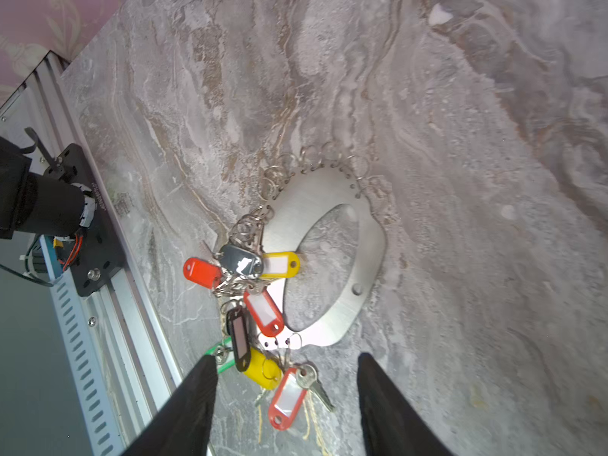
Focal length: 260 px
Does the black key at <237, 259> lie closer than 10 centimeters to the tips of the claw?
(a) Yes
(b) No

b

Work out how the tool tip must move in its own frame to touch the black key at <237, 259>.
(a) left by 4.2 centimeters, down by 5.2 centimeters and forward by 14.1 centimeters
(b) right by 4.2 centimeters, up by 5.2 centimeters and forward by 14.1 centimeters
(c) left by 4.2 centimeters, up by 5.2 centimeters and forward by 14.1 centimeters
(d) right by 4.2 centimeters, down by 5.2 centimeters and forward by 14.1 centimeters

a

